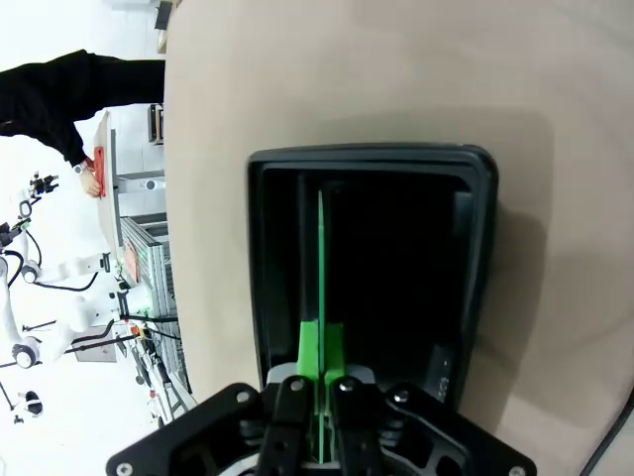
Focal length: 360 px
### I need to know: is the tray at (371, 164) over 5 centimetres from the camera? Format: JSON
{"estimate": true}

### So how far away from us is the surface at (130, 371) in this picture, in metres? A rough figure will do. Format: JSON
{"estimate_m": 2.47}

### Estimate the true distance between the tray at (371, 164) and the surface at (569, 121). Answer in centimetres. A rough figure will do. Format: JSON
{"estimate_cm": 7}

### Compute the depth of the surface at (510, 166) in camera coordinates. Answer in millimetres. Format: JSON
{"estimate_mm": 110}

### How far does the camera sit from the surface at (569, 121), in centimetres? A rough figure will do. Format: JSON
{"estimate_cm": 9}

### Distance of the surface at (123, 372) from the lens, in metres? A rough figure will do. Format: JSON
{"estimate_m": 2.43}

